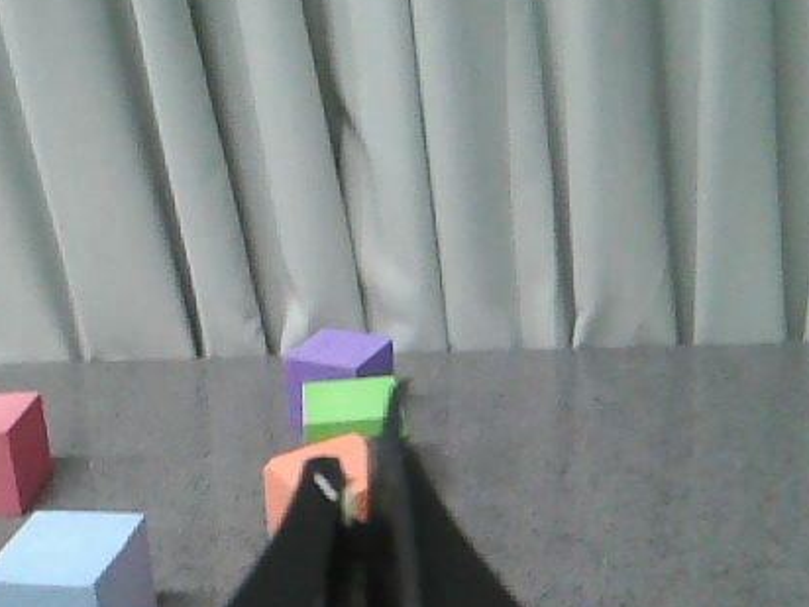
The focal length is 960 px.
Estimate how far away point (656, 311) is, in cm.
80.9
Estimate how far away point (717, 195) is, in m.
0.769
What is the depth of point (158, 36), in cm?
77.0
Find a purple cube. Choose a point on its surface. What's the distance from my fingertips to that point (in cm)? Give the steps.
Where the fingertips would meet: at (369, 527), depth ≈ 11.7 cm
Purple cube: at (332, 354), depth ≈ 68.4 cm
Ahead = object depth − fingertip depth = 68.4 − 11.7 = 56.7 cm
Right of the fingertips ≈ -1.2 cm
Down from the fingertips ≈ 3.4 cm
Total distance = √(ahead² + right² + down²) = √(56.7² + (-1.2)² + 3.4²) = 56.8 cm
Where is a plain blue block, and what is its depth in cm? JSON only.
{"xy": [65, 594], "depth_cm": 43.9}
